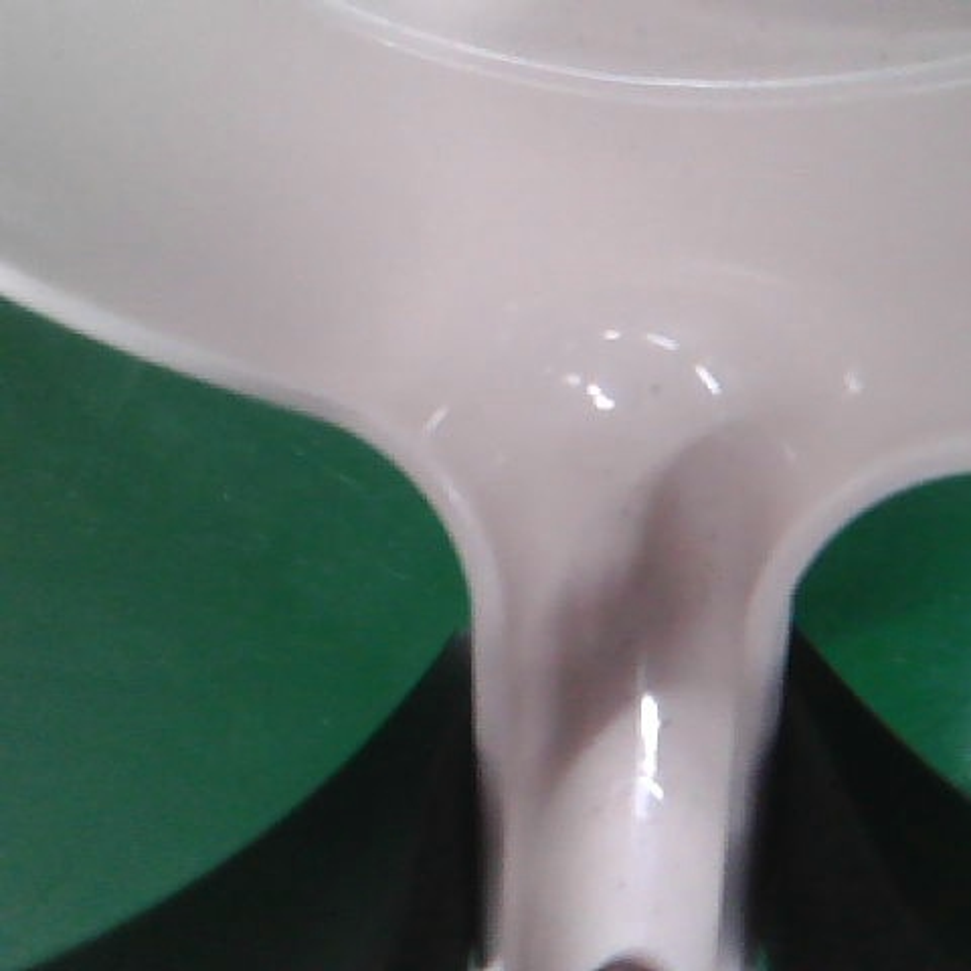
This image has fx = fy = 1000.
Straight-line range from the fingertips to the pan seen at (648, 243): 2.1 in.
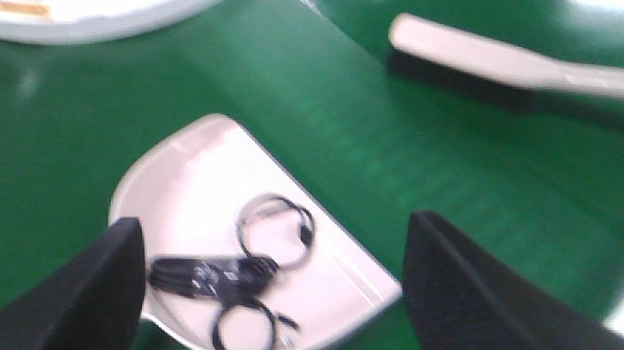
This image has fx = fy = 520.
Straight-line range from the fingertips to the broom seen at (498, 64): 16.1 in.
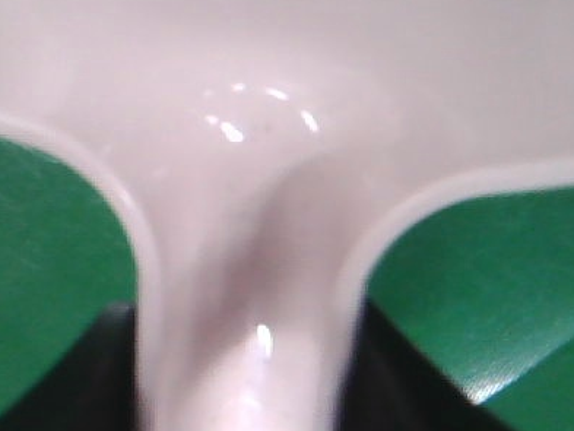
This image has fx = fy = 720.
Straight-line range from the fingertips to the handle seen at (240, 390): 0.6 in.
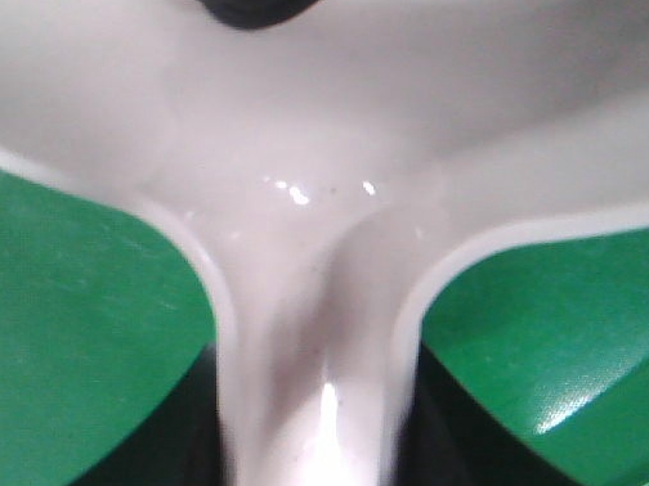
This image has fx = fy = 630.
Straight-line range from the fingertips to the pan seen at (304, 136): 1.8 in.
